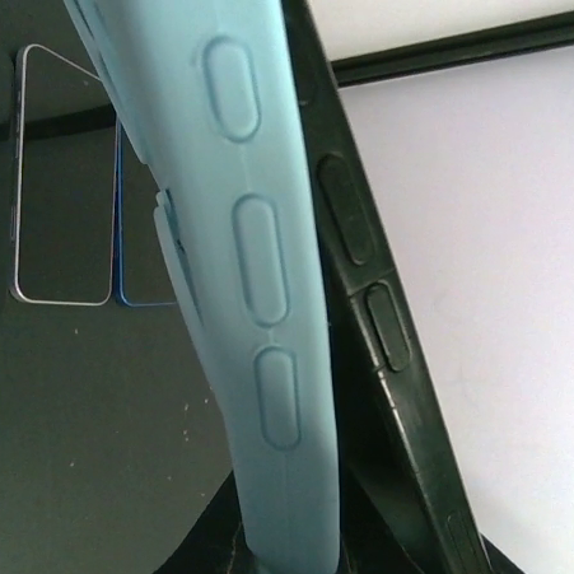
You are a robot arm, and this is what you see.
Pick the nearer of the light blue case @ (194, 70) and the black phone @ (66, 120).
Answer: The light blue case.
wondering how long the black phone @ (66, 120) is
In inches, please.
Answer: Roughly 5.8 inches.
